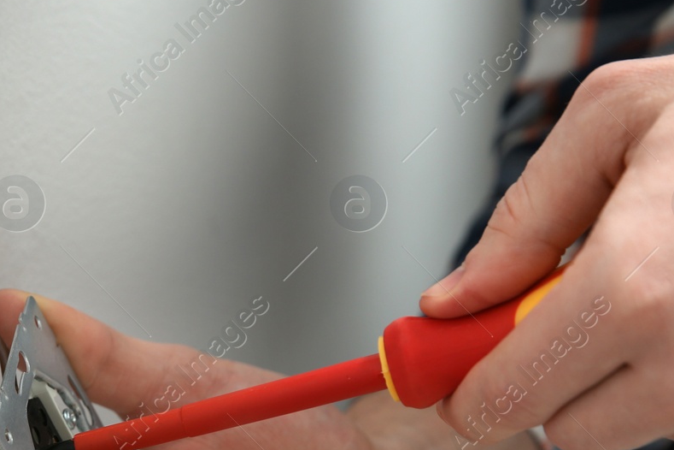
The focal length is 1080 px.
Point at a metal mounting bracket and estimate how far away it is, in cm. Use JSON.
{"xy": [20, 446], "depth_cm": 27.5}
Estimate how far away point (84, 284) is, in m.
0.35
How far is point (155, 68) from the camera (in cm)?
35.8
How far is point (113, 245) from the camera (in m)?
0.36
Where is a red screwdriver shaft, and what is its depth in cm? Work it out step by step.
Position in the image: (233, 407)
Opposite edges: (53, 448), (381, 372)
Size in the image = √((381 - 53)² + (448 - 372)²) = 337 px
Real size ≈ 8.8 cm
Depth = focal length × real size / size in the image = 1080 × 8.8 / 337 = 28.2 cm
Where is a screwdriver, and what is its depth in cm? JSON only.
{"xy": [393, 370], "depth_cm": 27.1}
